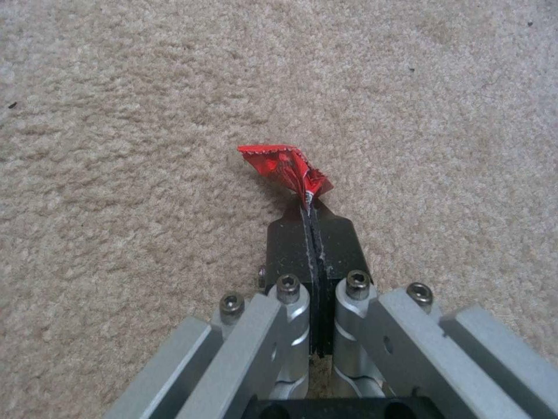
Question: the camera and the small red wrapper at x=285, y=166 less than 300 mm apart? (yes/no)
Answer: Yes.

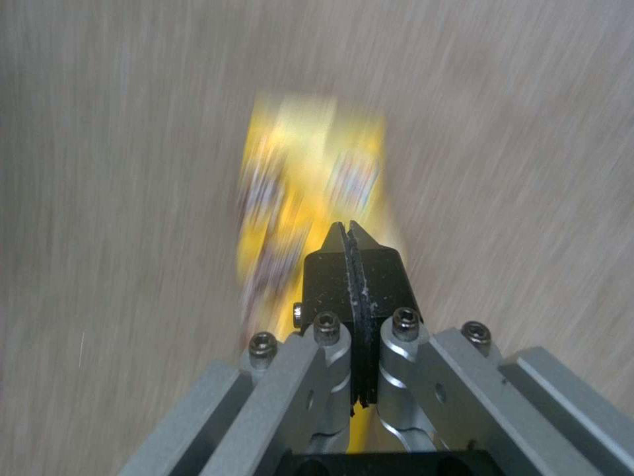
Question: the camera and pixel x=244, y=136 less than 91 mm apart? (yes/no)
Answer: No.

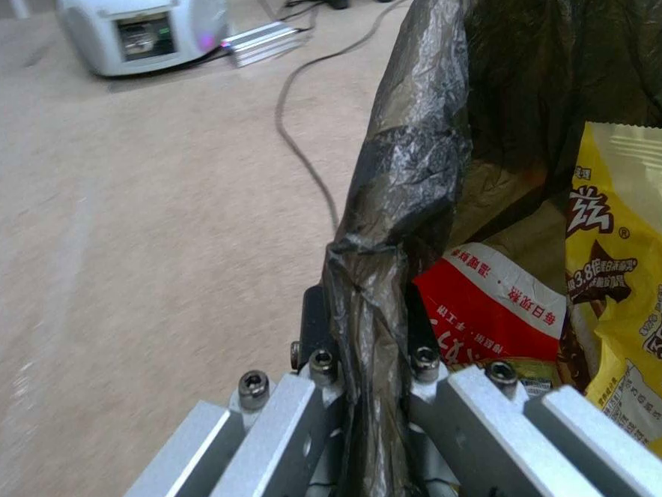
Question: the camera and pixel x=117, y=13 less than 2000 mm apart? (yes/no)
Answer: Yes.

